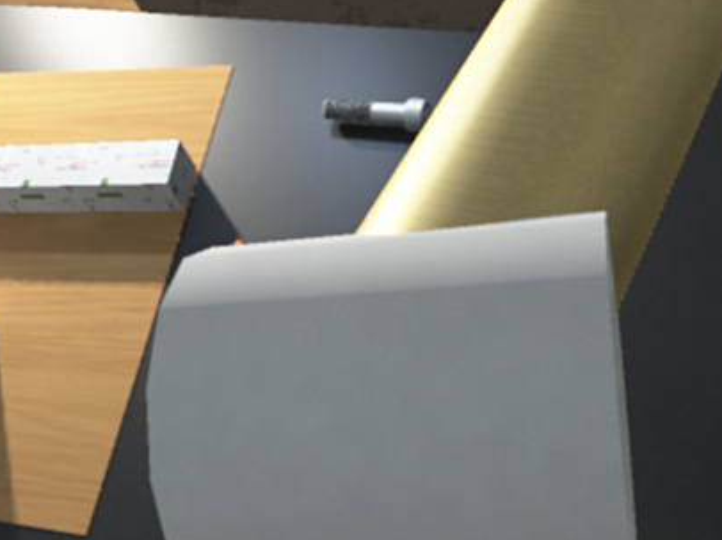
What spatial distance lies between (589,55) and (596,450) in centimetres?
11.7

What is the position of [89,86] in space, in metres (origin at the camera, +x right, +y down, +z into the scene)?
(-0.246, -0.168, 0.979)

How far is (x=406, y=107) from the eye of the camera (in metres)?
0.842

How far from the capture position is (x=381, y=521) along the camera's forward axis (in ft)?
0.689

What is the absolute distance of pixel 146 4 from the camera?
139.5cm

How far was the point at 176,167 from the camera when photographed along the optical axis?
0.858m

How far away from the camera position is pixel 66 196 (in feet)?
2.895

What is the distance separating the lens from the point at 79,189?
0.869m

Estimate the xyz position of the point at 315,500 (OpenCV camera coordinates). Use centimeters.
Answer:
(-0.9, 4.4, 21.1)

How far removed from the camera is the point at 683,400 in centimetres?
69.9

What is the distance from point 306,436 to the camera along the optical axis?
21.0cm

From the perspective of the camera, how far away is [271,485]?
0.212 metres

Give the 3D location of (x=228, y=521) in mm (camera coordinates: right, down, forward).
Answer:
(-26, 50, 217)
